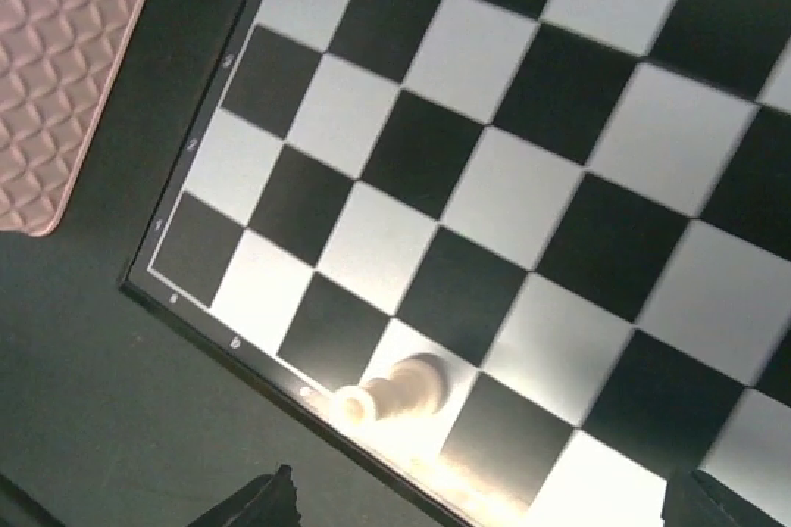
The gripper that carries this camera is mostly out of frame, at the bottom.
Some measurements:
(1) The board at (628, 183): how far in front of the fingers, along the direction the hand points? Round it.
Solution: roughly 3 in
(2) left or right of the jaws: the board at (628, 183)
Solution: right
